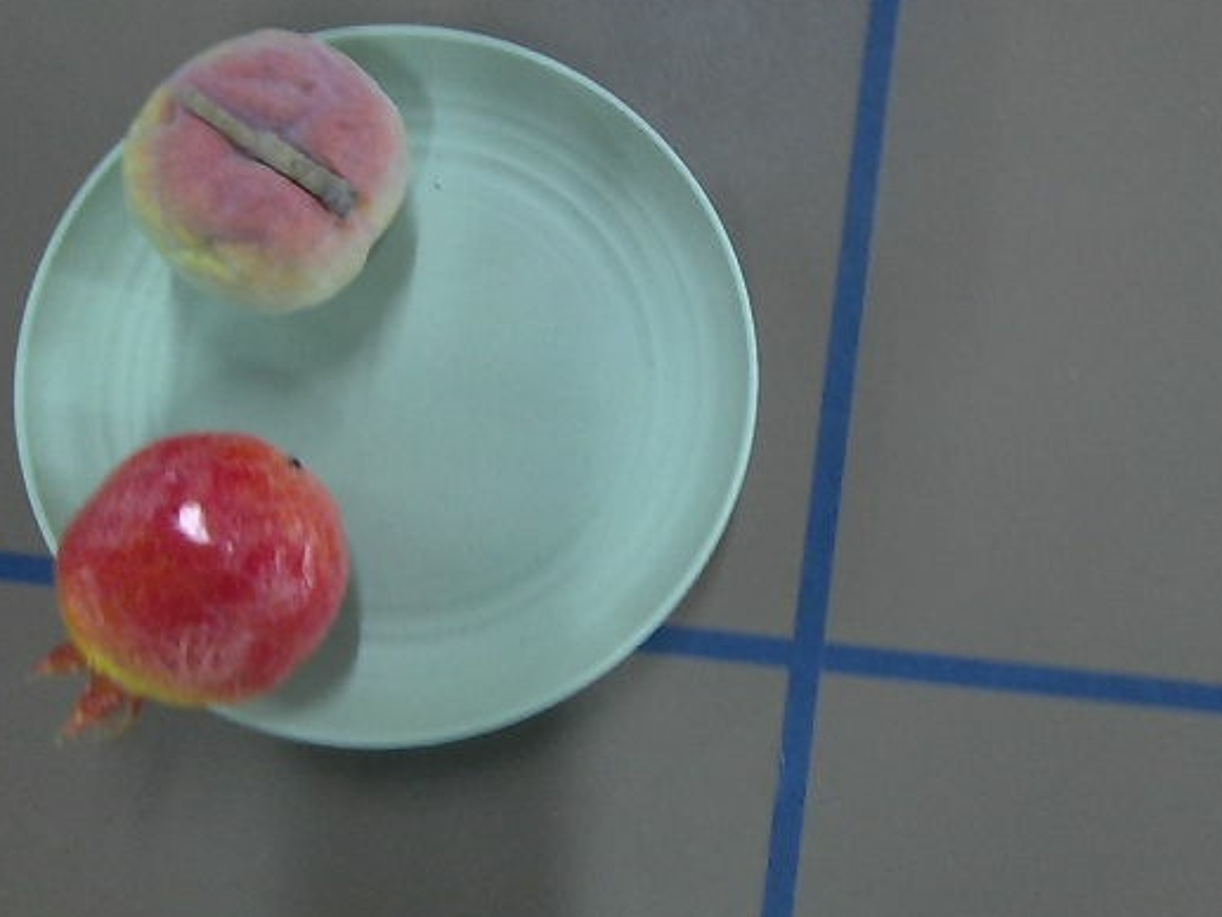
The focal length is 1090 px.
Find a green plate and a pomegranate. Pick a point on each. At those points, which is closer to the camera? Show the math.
Green plate: at (523, 400), depth ≈ 36.5 cm
Pomegranate: at (204, 563), depth ≈ 28.8 cm
Compare the depths: 28.8 < 36.5
Answer: pomegranate
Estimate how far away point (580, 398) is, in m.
0.365
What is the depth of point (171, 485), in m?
0.292
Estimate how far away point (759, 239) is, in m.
0.374
